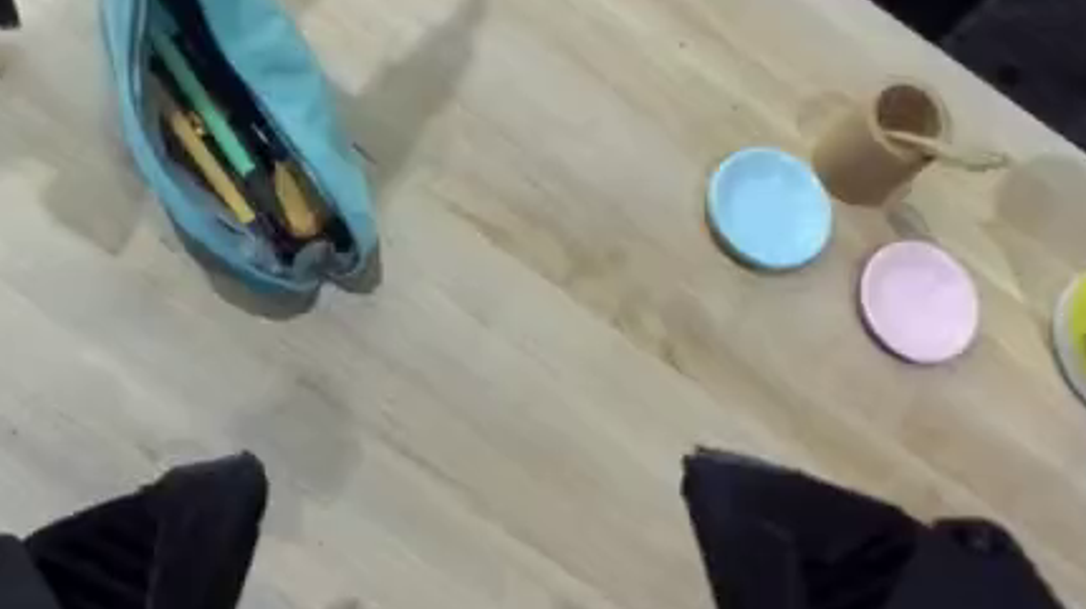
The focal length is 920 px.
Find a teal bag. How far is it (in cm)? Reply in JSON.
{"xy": [208, 6], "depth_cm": 45.4}
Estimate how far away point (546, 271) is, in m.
0.54
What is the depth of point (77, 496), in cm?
46.7
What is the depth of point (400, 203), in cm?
53.6
